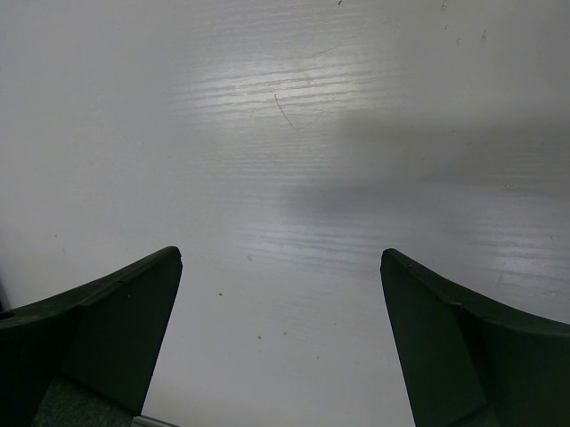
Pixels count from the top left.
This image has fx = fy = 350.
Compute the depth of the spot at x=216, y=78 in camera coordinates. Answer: 202mm
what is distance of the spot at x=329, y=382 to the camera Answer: 251mm
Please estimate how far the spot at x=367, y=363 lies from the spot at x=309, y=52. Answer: 197mm
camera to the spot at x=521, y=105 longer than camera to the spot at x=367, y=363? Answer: no
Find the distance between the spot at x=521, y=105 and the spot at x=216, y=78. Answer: 157mm
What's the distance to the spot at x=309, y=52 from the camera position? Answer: 180mm
